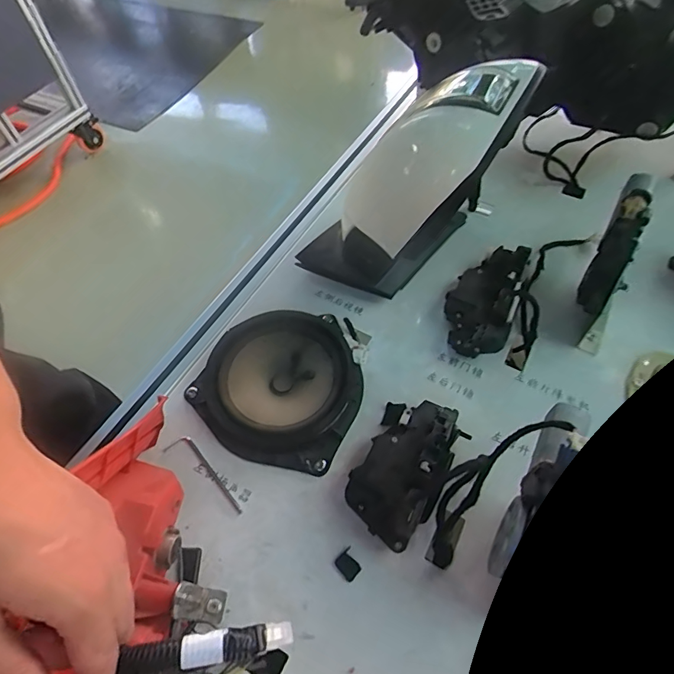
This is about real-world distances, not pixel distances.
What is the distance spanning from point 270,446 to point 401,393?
6.06 inches

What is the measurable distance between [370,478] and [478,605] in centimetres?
13.9

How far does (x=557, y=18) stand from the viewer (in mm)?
522

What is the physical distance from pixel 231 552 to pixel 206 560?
23mm

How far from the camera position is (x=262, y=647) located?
0.22 m

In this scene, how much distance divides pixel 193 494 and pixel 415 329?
0.31 m

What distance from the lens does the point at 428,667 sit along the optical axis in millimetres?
362

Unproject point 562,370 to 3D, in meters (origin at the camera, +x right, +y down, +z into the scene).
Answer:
(0.255, 0.038, 0.503)

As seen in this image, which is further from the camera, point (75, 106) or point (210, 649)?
point (75, 106)

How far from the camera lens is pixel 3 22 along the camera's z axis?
121.3 centimetres

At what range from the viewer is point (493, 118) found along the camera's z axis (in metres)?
0.32

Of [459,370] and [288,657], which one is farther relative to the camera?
[459,370]

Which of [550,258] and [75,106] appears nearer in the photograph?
[550,258]

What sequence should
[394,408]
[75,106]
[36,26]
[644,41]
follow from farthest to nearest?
1. [75,106]
2. [36,26]
3. [644,41]
4. [394,408]

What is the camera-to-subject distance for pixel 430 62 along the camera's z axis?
1.922ft

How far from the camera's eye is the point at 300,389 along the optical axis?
490mm

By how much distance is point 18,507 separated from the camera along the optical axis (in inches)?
7.27

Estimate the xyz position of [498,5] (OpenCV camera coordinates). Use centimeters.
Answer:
(17.7, -36.4, 48.8)

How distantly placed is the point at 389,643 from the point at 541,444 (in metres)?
0.21

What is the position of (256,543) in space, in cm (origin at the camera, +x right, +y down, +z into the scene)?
(-7.5, 19.4, 41.7)

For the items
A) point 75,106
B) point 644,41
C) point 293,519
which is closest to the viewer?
point 293,519

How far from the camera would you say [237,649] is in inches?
8.48

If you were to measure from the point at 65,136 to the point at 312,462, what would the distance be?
5.221 feet
